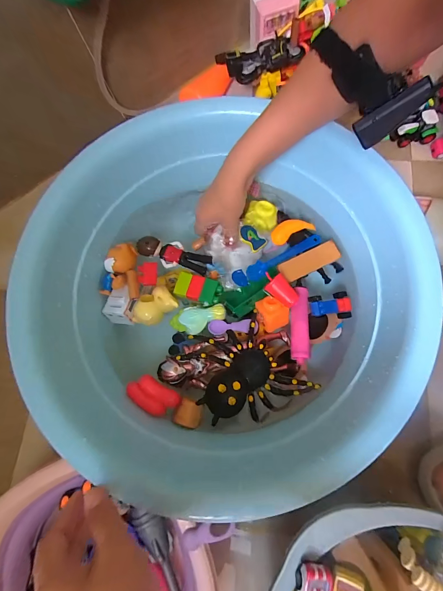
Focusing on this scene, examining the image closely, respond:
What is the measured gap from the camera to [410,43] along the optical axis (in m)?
0.211

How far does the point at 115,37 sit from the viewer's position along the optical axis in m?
0.439

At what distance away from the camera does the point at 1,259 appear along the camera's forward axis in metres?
0.546

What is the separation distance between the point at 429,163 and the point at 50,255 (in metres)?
0.626

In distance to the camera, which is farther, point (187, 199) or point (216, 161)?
point (187, 199)

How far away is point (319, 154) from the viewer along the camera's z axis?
1.163 feet

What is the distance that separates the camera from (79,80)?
0.455 meters

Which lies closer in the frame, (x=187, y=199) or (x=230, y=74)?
(x=187, y=199)

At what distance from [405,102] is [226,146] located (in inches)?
8.68

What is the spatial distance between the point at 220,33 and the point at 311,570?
0.822 meters

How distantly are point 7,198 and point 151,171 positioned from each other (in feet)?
1.033

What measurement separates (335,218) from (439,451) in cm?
34.7

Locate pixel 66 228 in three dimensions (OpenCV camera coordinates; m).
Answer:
(-0.188, -0.082, 0.358)

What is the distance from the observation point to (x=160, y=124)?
35.8cm

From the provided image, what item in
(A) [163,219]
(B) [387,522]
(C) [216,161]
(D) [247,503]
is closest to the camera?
(D) [247,503]

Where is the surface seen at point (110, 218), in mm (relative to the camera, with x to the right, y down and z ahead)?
(-153, -108, 402)

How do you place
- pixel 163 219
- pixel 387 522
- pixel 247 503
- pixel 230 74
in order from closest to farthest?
pixel 247 503 < pixel 387 522 < pixel 163 219 < pixel 230 74

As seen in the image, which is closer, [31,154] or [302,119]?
[302,119]

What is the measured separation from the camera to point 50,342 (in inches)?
13.26

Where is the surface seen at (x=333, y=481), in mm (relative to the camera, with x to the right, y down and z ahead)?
(100, 163, 252)

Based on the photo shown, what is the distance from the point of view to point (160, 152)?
1.256ft

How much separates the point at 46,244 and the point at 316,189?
1.155ft

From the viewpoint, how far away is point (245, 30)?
1.868 ft
